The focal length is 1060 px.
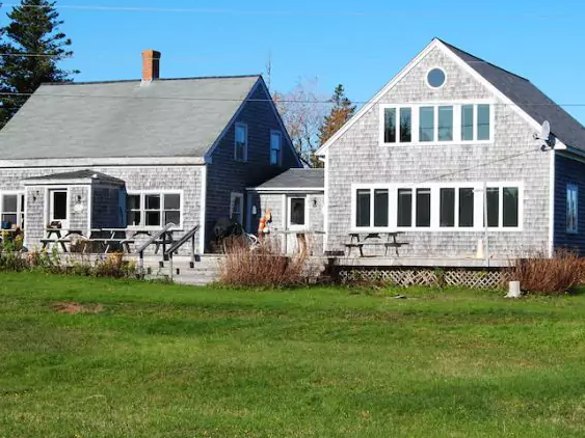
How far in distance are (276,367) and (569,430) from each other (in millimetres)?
4555

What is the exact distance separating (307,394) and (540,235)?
64.4 ft

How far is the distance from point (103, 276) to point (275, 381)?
15153 millimetres

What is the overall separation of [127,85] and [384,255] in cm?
1436

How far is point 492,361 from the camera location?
14596 mm

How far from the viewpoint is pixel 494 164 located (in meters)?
30.9

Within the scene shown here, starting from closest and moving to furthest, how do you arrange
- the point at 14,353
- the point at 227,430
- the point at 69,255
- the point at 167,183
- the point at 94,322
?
the point at 227,430 < the point at 14,353 < the point at 94,322 < the point at 69,255 < the point at 167,183

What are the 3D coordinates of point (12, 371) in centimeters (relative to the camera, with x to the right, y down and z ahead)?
(-355, 193, 1346)

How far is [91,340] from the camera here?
1613cm

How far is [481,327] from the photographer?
18269 mm

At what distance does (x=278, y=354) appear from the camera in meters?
14.8

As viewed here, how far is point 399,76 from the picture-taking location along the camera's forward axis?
3193cm

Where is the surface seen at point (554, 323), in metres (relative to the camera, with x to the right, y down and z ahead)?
(4.64, 1.85, 18.64)

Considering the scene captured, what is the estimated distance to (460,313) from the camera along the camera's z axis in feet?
67.1

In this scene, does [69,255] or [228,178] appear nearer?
[69,255]

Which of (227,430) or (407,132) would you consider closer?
(227,430)

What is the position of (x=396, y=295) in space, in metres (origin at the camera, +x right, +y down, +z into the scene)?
(2.44, 1.79, 24.74)

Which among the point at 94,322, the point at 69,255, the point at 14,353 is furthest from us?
the point at 69,255

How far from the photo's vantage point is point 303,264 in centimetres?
2643

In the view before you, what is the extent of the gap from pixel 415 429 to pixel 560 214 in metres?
21.8

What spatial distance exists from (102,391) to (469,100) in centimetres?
2129

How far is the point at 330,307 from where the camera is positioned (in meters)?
21.1
